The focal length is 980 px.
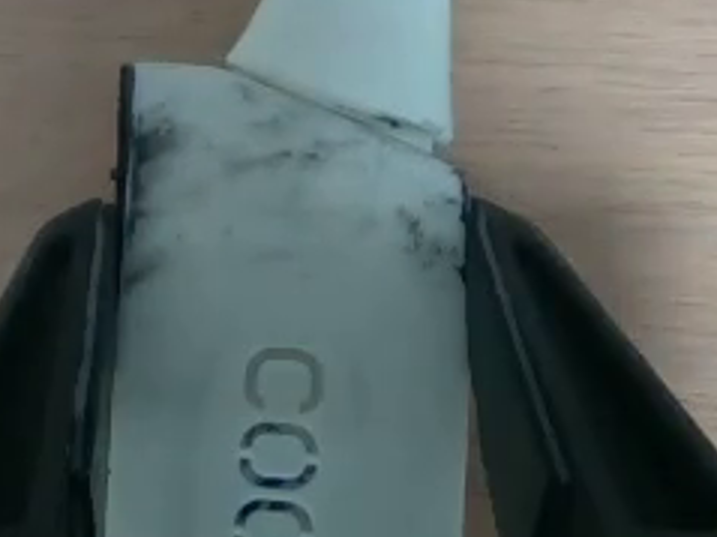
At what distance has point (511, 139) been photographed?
0.163 metres

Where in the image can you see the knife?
(292,439)

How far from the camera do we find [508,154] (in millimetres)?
162

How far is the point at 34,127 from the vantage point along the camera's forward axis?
15.4 centimetres

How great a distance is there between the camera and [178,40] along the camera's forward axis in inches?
6.32

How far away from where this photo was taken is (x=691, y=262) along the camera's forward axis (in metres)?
0.162

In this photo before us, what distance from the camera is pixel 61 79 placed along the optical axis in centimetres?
15.7

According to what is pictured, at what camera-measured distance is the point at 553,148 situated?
0.163m

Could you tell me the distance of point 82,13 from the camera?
0.160m
